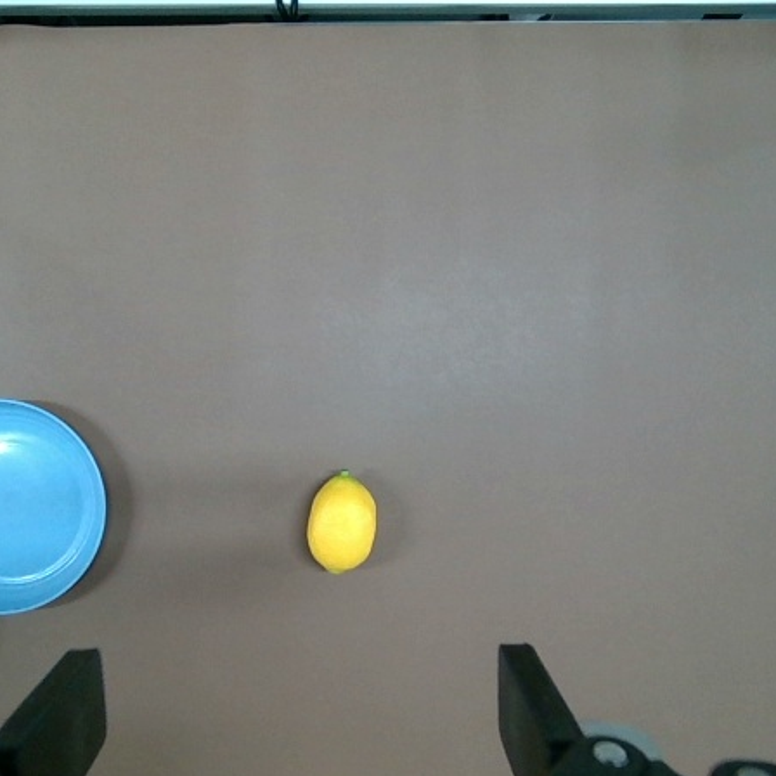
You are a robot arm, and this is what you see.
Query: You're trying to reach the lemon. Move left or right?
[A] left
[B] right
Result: B
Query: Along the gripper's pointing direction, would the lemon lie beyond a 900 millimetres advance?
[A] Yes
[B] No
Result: B
